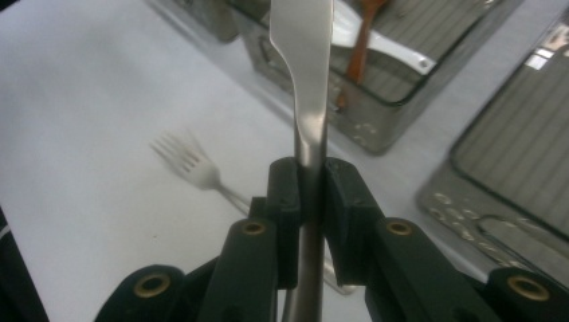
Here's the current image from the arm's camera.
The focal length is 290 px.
1. Along the viewing direction, how far away is the spot at pixel (90, 152)? Reply in plain English.
Roughly 27.6 centimetres.
2. Say the depth of the spot at pixel (356, 61). Reply in plain English.
That's 23.9 centimetres.
3. Find out if the spot at pixel (54, 57) is farther than 20 centimetres from the camera
(yes/no)
Yes.
4. Kindly provide the distance between the spot at pixel (54, 57) and the spot at pixel (356, 61). Reply in plain English.
Close to 34.0 centimetres.
5. Is the spot at pixel (305, 116) located more distant from the camera compared to the spot at pixel (39, 209)? (yes/no)
No.
